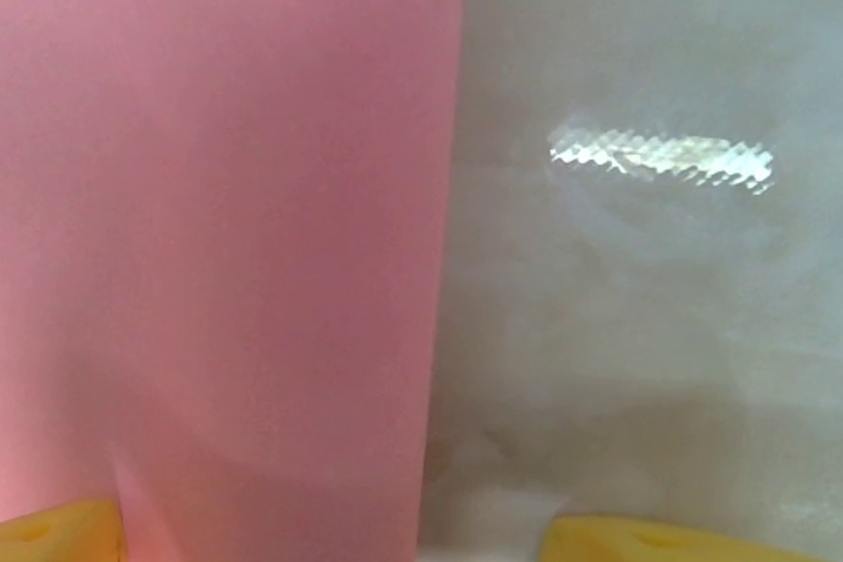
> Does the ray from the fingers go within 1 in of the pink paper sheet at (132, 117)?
No.
